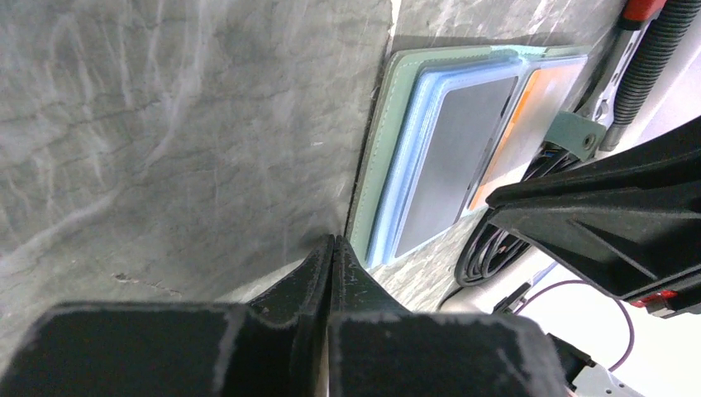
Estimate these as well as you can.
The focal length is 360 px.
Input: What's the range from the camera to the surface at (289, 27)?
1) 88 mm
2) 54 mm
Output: 1
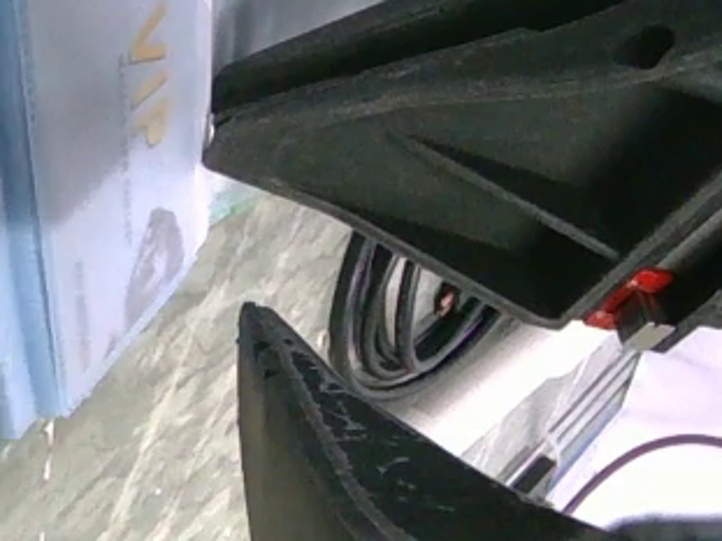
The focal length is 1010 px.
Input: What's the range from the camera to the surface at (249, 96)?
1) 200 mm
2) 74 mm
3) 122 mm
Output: 1
